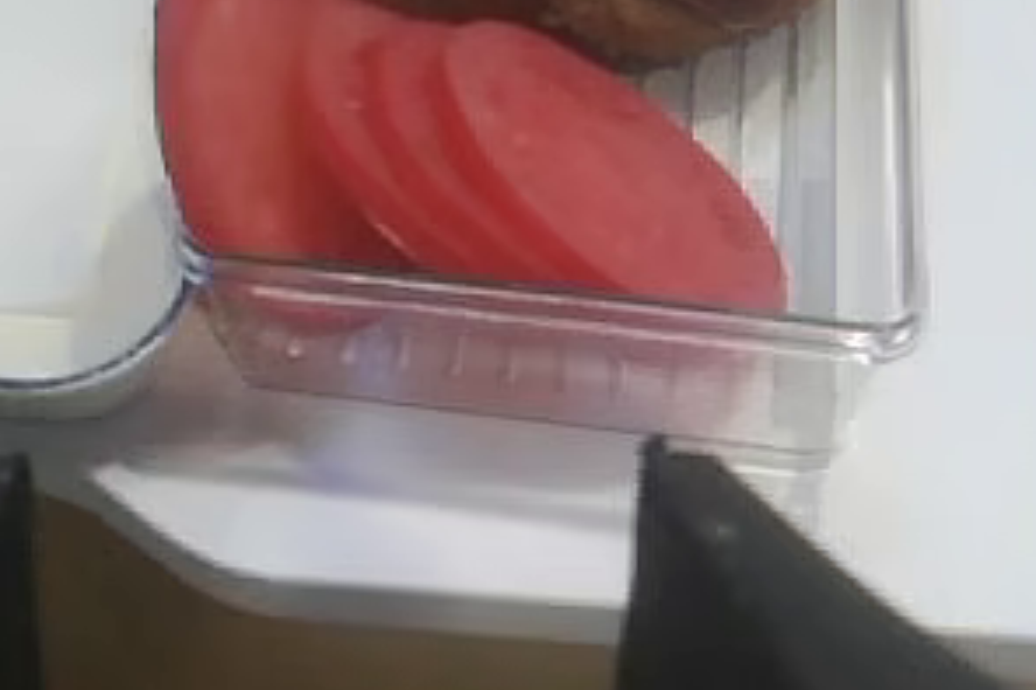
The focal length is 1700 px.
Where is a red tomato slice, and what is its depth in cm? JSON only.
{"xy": [236, 8], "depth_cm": 32.3}
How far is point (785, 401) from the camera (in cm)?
33.1
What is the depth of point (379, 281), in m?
0.306
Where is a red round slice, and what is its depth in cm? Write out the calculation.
Pixel: (561, 148)
Edge pixels: (438, 74), (787, 295)
Apparent span = √((787 - 438)² + (295 - 74)²) = 413 px
True span ≈ 8.3 cm
Distance from the camera = focal length · true span / apparent span = 1700 · 8.3 / 413 = 34.2 cm
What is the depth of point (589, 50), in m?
0.371
